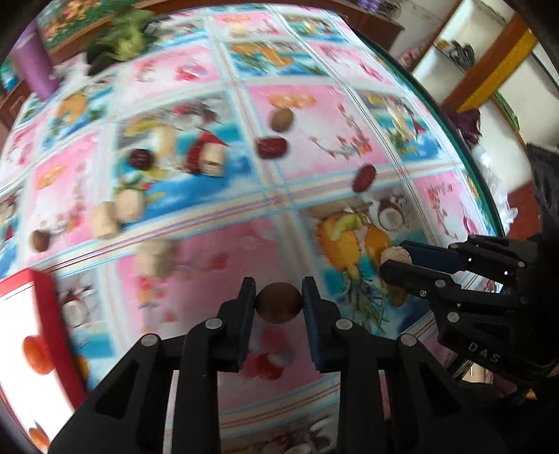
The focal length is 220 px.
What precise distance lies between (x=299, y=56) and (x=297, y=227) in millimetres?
273

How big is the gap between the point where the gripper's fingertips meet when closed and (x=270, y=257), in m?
0.025

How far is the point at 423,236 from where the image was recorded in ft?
0.590

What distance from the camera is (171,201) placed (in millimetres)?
148

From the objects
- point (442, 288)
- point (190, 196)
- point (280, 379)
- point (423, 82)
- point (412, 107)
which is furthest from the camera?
point (423, 82)

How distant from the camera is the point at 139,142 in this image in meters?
0.158

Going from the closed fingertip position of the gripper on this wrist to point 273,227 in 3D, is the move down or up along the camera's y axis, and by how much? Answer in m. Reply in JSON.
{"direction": "up", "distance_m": 0.037}

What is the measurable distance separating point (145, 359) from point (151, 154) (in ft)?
0.523

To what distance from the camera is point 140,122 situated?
6.46 inches

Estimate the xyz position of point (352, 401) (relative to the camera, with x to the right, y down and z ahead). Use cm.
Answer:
(2.1, 4.8, 4.3)

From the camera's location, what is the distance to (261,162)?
171 millimetres

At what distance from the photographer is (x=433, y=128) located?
0.835 feet

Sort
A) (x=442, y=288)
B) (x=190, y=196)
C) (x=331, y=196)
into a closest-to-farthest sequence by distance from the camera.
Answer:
1. (x=442, y=288)
2. (x=190, y=196)
3. (x=331, y=196)

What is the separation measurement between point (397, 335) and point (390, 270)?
63 millimetres

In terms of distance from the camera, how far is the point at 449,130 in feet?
0.887

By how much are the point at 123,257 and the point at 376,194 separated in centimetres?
22.0

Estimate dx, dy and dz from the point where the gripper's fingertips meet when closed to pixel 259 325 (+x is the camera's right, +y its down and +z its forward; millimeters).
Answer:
(-12, 28, 2)

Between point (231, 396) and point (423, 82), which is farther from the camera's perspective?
point (423, 82)

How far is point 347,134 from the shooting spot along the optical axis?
0.658ft

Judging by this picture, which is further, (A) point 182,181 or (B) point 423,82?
(B) point 423,82

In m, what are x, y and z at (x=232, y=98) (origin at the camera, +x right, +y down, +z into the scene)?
(-0.046, -0.136, 0.189)

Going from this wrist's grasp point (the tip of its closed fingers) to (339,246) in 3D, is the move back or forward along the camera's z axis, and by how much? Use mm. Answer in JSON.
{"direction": "forward", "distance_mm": 30}

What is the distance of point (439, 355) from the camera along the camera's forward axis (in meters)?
0.138

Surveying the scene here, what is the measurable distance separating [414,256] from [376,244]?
0.035 metres

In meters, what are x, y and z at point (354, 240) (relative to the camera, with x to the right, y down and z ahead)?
(0.061, 0.008, 0.164)

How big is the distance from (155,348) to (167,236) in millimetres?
95

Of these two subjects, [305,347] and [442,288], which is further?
[305,347]
